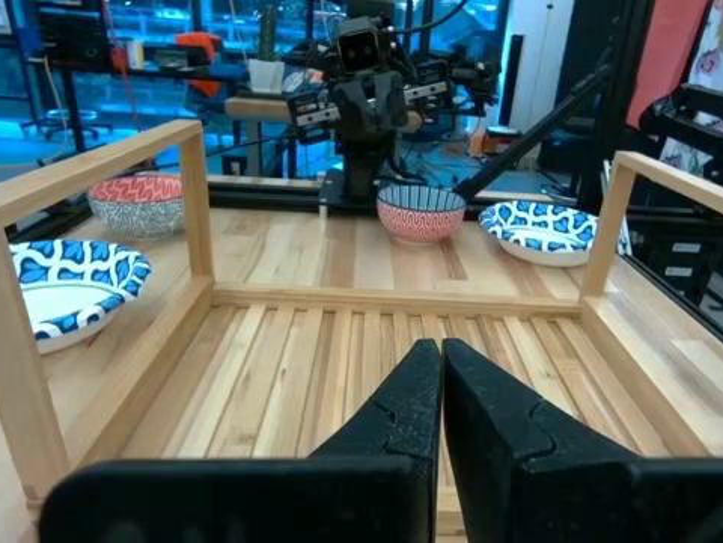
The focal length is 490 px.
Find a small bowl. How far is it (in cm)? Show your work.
Location: (436, 220)
Edge pixels: (378, 214), (463, 214)
Size in pixels = 463 - 378 = 85 px
Physical size ~ 10.9 cm
Depth = focal length * physical size / size in pixels = 490 * 10.9 / 85 = 62.8 cm
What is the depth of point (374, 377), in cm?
38.4
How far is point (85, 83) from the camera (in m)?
4.232
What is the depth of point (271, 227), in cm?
67.7
